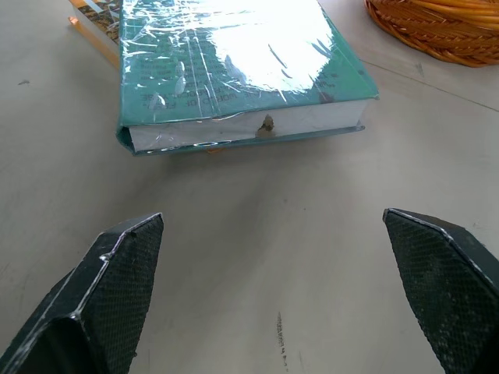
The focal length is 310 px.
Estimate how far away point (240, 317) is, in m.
0.155
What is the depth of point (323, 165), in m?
0.216
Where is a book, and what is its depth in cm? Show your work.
Location: (221, 73)
Opposite edges: (121, 77), (369, 77)
Size in pixels = 369 - 121 = 248 px
Actual size ≈ 15.6 cm
Distance from the camera = focal length * actual size / size in pixels = 310 * 15.6 / 248 = 19.5 cm
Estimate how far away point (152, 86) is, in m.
0.179
